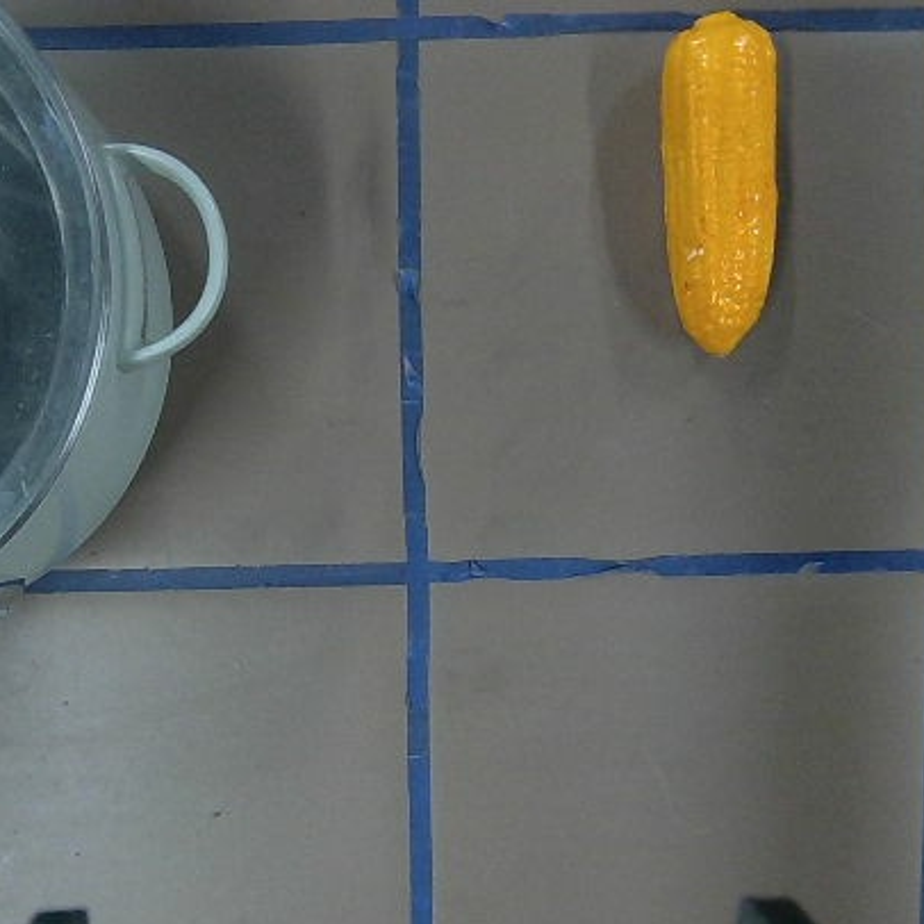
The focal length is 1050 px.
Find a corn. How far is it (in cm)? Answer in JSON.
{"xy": [720, 185], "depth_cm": 42.7}
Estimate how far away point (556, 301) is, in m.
0.47
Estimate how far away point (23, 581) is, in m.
0.40
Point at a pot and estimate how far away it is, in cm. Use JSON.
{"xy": [121, 433], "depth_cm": 37.9}
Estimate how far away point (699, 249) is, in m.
0.43
